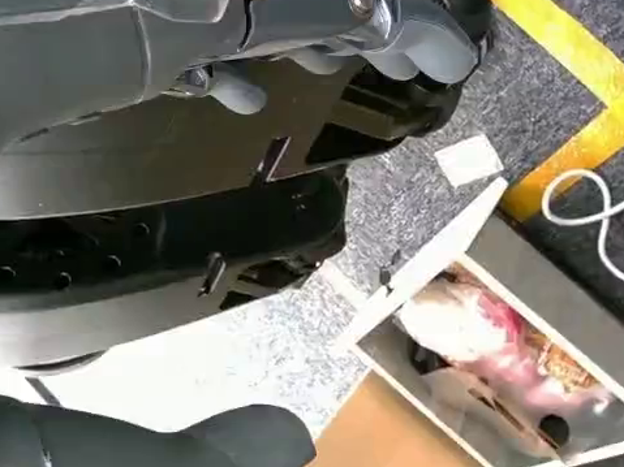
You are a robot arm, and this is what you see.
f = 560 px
Q1. Distance, the surface at x=335, y=197 to the surface at x=411, y=251? I need it in cm.
A1. 50.5

Q2. The surface at x=411, y=251 vs the surface at x=149, y=367: is the first one nearer the camera?
A2. Yes.

Q3. Work out which of the surface at x=426, y=204 and the surface at x=556, y=107 is closer to the camera.
A3. surface at x=556, y=107

Q4. How much distance separates the camera from the surface at x=335, y=197? I need it in cm.
A4. 39.2

Q5. Tell me how far it is between the surface at x=401, y=415 and the surface at x=426, y=204. I need it in cm.
A5. 35.8

Q6. Depth to the surface at x=401, y=415, please. I need it in cm.
A6. 91.7

Q7. Let me know the depth of the surface at x=439, y=233. I need it in cm.
A7. 80.5

Q8. For the log: distance between the surface at x=439, y=233 and the surface at x=149, y=367? I need it in cm.
A8. 134.4

